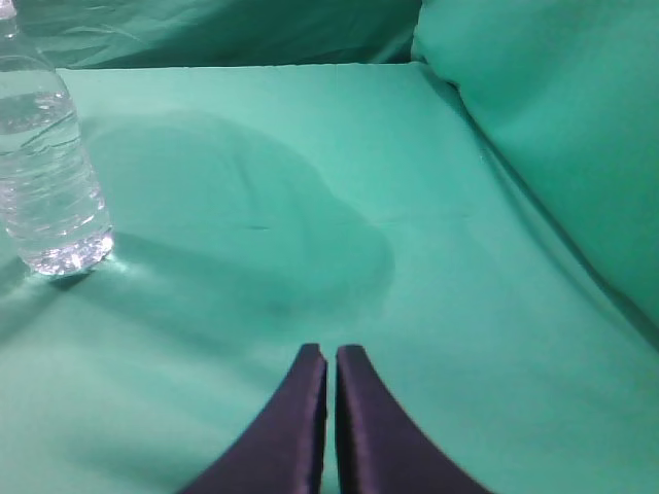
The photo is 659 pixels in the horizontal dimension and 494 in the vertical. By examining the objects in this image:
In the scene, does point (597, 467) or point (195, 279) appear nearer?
point (597, 467)

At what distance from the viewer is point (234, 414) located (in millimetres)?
263

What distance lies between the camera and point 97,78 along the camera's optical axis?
62.4 cm

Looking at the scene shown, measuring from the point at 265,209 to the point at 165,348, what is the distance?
0.144 meters

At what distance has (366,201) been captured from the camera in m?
0.414

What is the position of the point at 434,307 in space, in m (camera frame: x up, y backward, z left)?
(-0.050, -0.324, -0.066)

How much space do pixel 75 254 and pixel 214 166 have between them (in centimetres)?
15.5

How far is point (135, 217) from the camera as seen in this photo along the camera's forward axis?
1.302 feet

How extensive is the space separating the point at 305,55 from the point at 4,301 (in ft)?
1.614

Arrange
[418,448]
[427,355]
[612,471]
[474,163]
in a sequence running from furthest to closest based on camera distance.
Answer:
1. [474,163]
2. [427,355]
3. [612,471]
4. [418,448]

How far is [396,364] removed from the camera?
11.40 inches

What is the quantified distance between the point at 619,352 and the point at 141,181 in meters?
0.378

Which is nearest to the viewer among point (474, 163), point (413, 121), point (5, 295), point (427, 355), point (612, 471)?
point (612, 471)

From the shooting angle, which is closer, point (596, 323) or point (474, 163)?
point (596, 323)

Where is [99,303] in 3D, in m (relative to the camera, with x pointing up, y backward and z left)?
(-0.047, -0.325, 0.148)

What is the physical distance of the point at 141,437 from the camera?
0.831 feet

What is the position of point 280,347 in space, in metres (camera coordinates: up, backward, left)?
(-0.069, -0.297, 0.030)

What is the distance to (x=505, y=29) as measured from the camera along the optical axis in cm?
42.7

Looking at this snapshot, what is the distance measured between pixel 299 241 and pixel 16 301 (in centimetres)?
18.7

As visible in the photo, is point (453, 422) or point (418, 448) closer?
point (418, 448)

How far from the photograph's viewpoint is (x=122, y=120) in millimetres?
531

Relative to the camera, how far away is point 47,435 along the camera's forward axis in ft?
0.835

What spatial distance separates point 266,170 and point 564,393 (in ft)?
0.954
